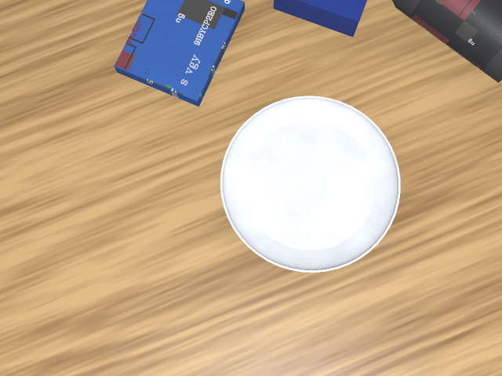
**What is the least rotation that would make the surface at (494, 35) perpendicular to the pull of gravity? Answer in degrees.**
34 deg

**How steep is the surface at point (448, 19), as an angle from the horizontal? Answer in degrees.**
56 deg

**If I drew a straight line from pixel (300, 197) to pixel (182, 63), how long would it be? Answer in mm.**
133 mm

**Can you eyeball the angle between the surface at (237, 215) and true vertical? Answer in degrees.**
65 deg

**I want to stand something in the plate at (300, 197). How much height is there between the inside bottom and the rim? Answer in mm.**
8 mm

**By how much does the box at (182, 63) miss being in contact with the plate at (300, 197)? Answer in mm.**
37 mm

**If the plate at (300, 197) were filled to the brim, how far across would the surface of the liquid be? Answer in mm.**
127 mm

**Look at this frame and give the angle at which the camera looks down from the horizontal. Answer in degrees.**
79 deg

